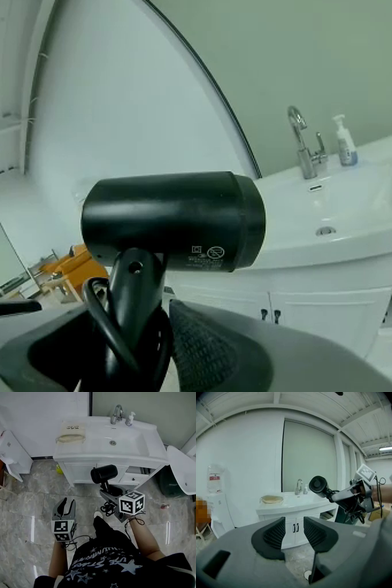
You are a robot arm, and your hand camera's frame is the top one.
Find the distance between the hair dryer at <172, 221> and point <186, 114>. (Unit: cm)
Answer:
85.3 centimetres
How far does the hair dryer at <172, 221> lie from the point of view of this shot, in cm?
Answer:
10.9 centimetres
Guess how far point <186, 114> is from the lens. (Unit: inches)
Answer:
33.5 inches
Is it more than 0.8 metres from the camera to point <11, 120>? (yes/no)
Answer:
yes
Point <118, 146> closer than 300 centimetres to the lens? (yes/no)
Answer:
yes
